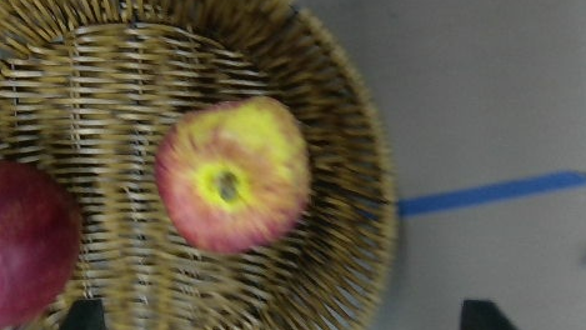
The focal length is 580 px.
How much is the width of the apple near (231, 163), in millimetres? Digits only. 64
